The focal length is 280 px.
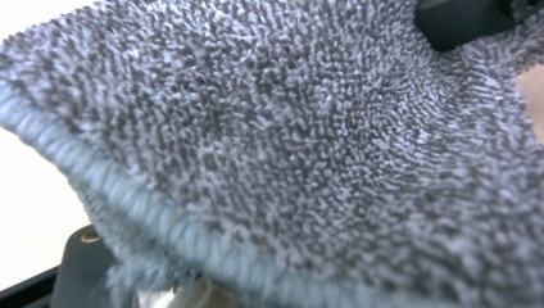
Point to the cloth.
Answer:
(308, 146)

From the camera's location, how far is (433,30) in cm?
7.1

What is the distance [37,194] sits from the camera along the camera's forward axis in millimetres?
109

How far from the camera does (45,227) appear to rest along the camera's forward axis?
102 mm

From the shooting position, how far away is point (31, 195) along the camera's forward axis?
109mm

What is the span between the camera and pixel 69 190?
0.360ft

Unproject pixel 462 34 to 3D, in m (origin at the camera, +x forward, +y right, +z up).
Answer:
(0.069, 0.048, 0.030)

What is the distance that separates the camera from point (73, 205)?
10.7cm

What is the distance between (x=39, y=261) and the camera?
0.315ft

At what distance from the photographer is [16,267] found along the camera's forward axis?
9.3cm

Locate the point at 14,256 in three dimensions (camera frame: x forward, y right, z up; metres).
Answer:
(0.098, -0.091, -0.036)
